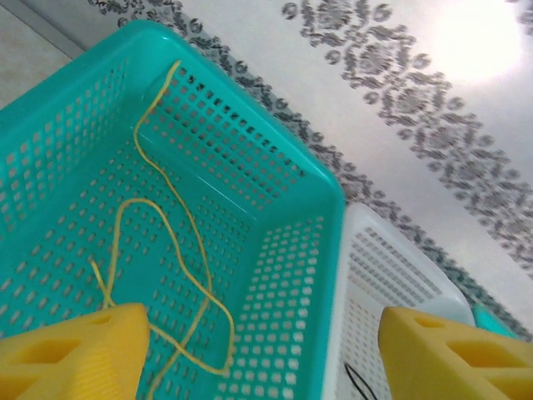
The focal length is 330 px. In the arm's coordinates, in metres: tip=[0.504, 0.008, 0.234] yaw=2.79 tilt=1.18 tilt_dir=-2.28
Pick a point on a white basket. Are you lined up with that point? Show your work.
White basket: pixel (375, 283)
Spot straight below the gripper: (69, 378)
Error right in the picture ≈ 0.341 m
Error up in the picture ≈ 0.140 m
Picture right, in the arm's axes = (cos(yaw), sin(yaw)) = (cos(2.79), sin(2.79)) = (-0.939, 0.344)
Picture up, in the arm's axes = (-sin(yaw), cos(yaw)) = (-0.344, -0.939)
Move = error right · picture right + error up · picture up = 0.341 · (-0.939, 0.344) + 0.140 · (-0.344, -0.939) = (-0.368, -0.014) m
Goal = tip + move = (0.504, 0.008) + (-0.368, -0.014) = (0.136, -0.006) m
Distance to move = √((-0.368)² + (-0.014)²) = 0.368 m
Lined up (within 0.02 m)? 0.368 ≥ 0.02, so no
